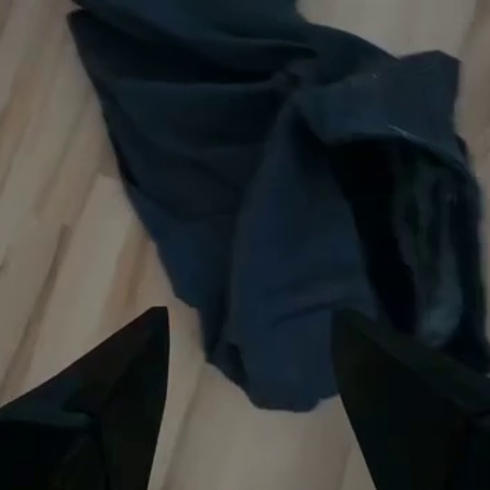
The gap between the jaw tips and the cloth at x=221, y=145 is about 23.0 cm.
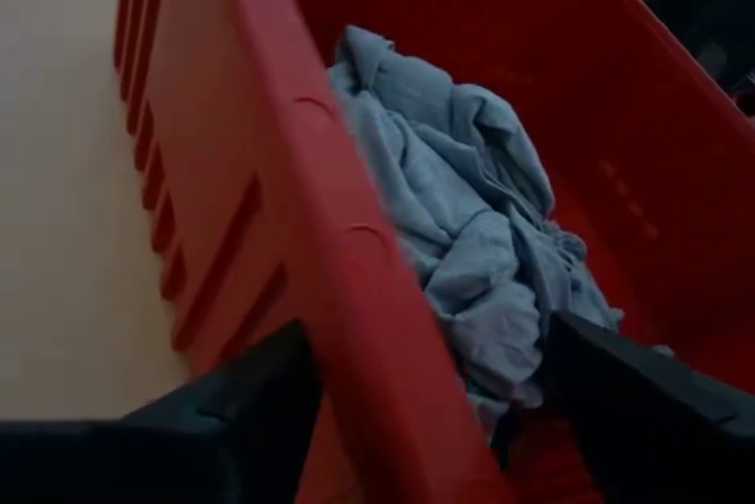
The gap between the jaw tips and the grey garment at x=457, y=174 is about 19.8 cm.
